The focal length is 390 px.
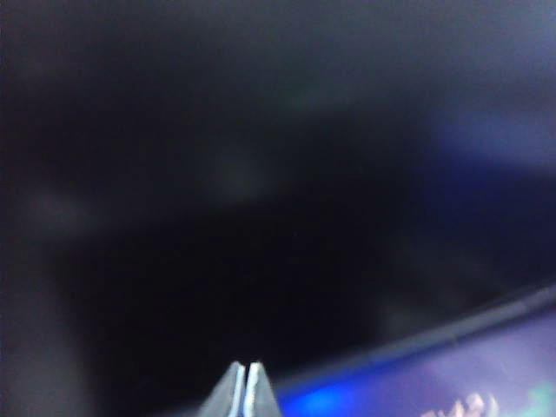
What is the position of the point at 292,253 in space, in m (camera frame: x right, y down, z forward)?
(0.005, 0.031, 0.282)

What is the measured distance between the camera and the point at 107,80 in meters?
0.200

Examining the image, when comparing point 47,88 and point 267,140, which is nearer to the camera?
point 47,88

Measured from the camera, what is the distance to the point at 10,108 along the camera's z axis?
0.186 meters

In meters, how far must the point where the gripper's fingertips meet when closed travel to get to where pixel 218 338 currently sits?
0.194

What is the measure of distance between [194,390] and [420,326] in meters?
0.211

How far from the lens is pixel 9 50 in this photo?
0.587 feet

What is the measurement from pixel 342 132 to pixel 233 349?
173 mm

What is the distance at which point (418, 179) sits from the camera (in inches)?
12.29

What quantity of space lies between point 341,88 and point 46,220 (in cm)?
19.0

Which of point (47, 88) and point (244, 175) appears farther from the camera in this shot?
point (244, 175)

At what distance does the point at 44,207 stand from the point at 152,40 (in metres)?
0.103

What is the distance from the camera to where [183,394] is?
0.279 m

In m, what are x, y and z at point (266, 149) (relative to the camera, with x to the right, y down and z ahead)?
(-0.012, -0.038, 0.249)

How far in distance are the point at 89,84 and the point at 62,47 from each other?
0.064 feet

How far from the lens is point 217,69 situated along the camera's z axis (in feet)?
0.724

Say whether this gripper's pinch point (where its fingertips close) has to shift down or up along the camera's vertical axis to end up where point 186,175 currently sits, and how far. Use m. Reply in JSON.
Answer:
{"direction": "up", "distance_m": 0.058}

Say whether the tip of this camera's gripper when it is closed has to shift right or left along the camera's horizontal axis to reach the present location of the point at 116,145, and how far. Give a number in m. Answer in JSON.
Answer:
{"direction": "left", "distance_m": 0.081}

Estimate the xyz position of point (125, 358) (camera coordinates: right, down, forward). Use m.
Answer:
(-0.101, 0.095, 0.252)

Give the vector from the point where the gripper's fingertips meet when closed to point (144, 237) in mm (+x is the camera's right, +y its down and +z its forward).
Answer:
(-74, -21, 139)

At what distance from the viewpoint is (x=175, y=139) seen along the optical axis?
22.3 centimetres

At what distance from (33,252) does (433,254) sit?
297 millimetres

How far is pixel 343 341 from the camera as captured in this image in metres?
0.332

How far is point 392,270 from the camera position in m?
0.331

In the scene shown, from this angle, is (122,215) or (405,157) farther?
(405,157)
